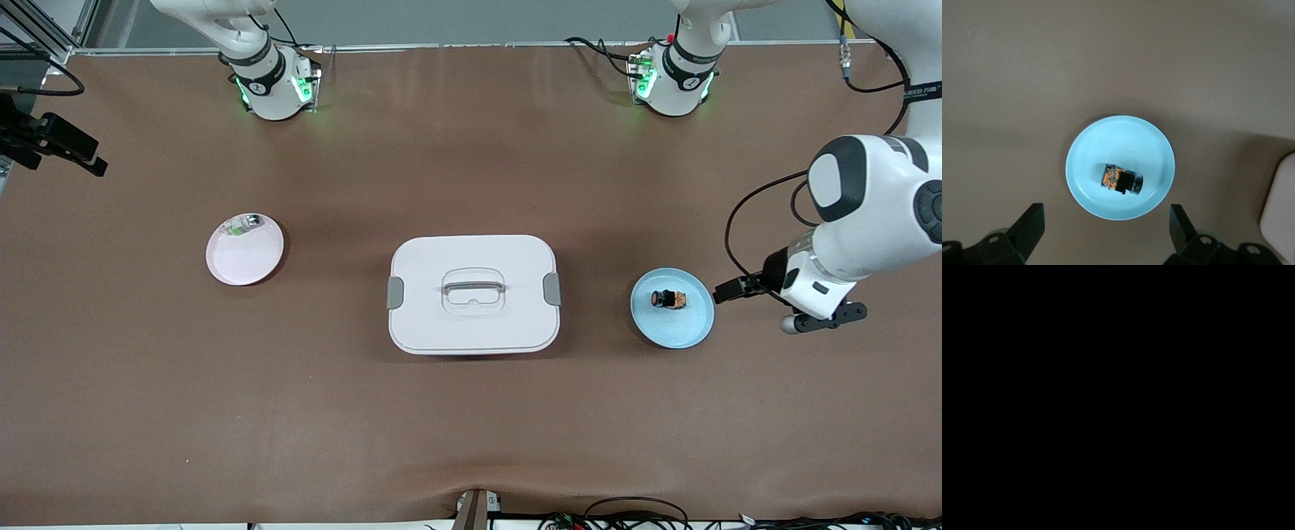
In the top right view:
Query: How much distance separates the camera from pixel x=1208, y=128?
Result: The depth of pixel x=1208, y=128 is 15.2 inches.
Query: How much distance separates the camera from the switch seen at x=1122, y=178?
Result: The depth of the switch seen at x=1122, y=178 is 13.9 inches.
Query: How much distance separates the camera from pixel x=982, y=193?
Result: The depth of pixel x=982, y=193 is 14.3 inches.
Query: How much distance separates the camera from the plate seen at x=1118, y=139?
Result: The depth of the plate seen at x=1118, y=139 is 14.5 inches.
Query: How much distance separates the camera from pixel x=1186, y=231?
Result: The depth of pixel x=1186, y=231 is 4.6 inches.
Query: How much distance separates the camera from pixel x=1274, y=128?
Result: The depth of pixel x=1274, y=128 is 15.7 inches.
